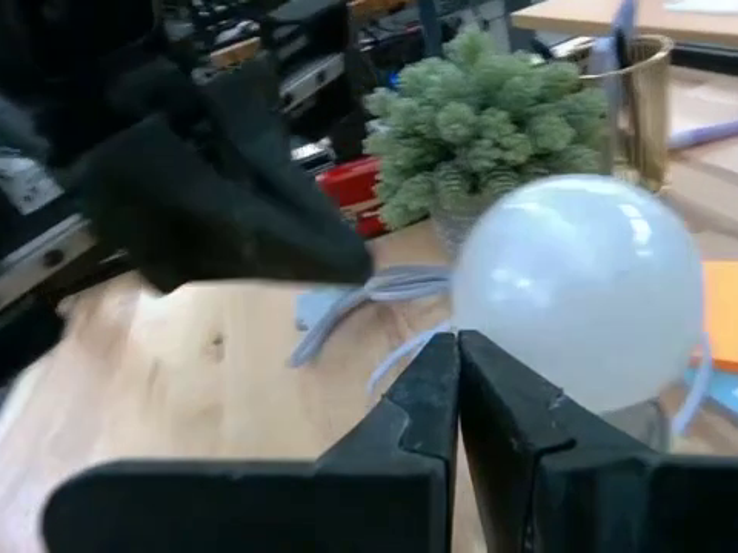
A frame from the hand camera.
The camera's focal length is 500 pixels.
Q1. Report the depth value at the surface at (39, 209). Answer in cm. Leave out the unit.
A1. 15.6

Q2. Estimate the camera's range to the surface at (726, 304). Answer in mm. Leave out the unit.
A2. 234

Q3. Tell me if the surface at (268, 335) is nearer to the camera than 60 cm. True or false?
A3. true

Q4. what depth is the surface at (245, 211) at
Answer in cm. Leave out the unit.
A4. 15.0

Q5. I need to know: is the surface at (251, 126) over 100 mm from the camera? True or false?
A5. true

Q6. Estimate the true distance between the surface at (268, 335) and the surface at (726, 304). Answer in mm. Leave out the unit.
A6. 293

